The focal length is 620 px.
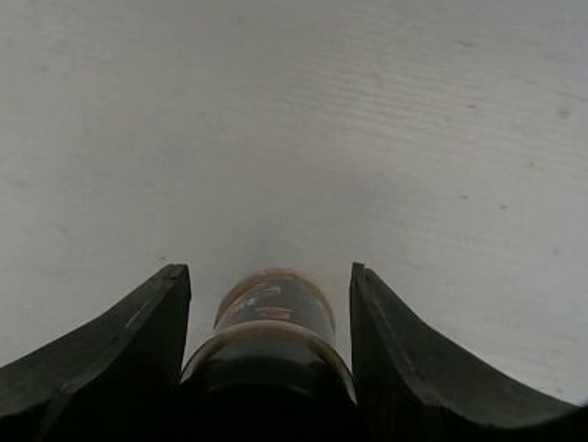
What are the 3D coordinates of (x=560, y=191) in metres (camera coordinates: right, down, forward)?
(0.092, -0.010, 0.212)

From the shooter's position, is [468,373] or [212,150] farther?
[212,150]

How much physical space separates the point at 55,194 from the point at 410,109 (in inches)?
5.24

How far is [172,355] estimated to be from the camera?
0.417 feet

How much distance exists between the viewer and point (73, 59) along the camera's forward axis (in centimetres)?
22.4

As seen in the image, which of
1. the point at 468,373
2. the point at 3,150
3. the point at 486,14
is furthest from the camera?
the point at 3,150

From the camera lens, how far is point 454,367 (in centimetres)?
8.8

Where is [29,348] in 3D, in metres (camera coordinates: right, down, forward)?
(-0.101, 0.048, 0.235)

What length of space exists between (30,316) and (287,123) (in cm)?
12.2

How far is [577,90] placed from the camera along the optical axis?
209 millimetres

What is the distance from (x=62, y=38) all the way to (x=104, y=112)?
0.102ft

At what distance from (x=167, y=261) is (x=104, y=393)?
0.15 meters

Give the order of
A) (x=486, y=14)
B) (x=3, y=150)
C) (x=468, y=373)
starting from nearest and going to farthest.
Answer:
(x=468, y=373), (x=486, y=14), (x=3, y=150)

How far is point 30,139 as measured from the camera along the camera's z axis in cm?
22.8

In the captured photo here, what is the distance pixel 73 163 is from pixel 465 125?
142 millimetres

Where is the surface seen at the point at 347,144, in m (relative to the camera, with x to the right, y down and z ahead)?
(0.019, -0.027, 0.218)

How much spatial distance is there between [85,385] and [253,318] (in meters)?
0.06

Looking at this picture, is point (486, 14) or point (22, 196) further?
point (22, 196)

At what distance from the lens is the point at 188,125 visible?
0.22 meters

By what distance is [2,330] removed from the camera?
236 mm

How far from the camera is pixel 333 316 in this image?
219 mm

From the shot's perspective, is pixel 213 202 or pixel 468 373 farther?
pixel 213 202

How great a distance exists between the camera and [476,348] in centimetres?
22.0
